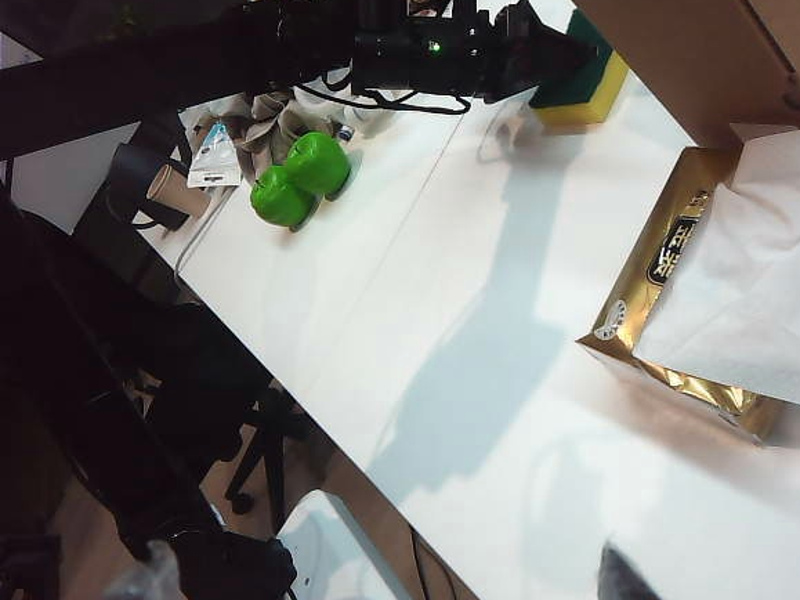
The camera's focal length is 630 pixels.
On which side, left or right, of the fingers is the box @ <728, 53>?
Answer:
Right, that's it.
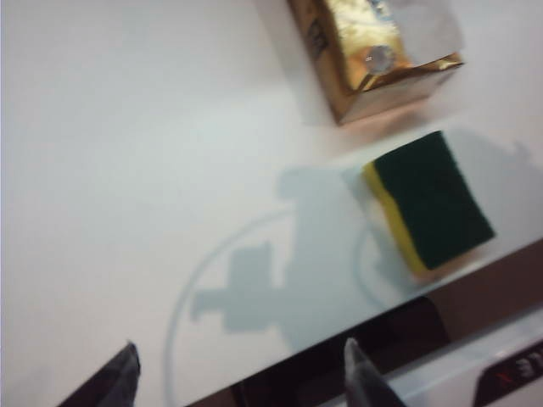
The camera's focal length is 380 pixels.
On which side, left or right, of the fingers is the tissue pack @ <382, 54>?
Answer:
Right, that's it.
